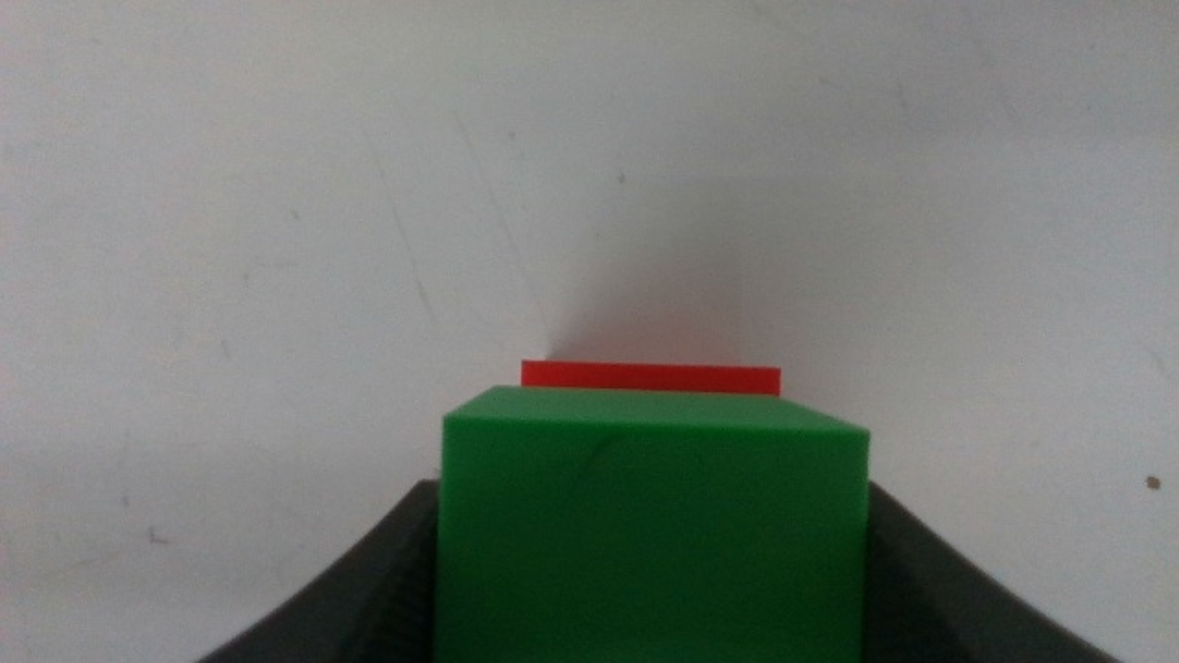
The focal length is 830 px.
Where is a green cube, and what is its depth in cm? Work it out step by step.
Location: (653, 512)
Edge pixels: (439, 523), (864, 533)
Span in the image = √((864 - 439)² + (533 - 523)²) = 425 px
True span ≈ 5.3 cm
Depth = focal length · true span / span in the image = 830 · 5.3 / 425 = 10.4 cm
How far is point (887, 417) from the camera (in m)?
0.205
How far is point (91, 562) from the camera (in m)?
0.205
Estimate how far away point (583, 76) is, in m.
0.212
